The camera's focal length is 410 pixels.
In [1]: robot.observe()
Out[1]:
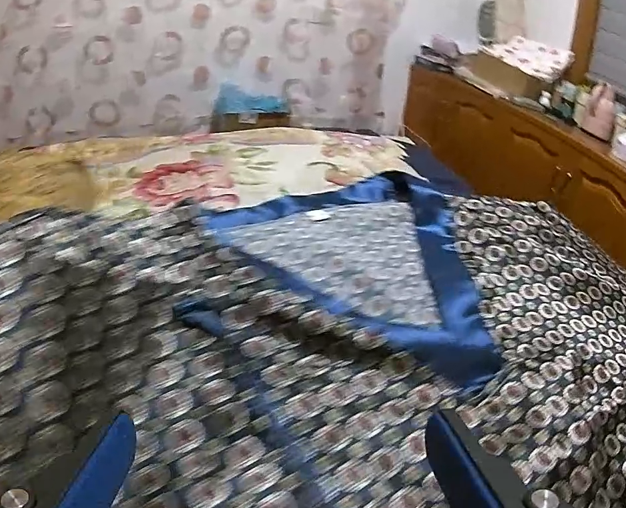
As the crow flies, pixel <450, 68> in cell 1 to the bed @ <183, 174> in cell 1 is 1.45 meters.
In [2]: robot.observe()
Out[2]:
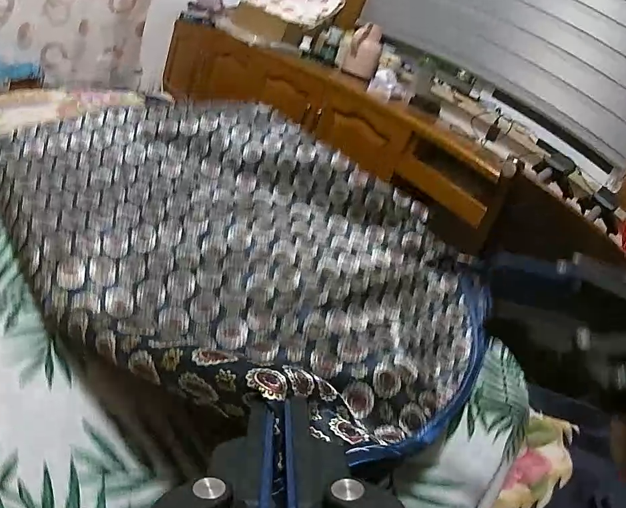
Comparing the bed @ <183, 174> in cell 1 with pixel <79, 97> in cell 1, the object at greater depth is pixel <79, 97> in cell 1.
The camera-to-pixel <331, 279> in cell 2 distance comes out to 0.27 meters.
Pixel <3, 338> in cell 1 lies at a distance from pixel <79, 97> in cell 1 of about 1.85 meters.
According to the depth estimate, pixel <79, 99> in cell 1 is 1.57 meters from the camera.
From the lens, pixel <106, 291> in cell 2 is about 0.19 meters away.
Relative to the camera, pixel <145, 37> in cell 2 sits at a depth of 1.77 meters.
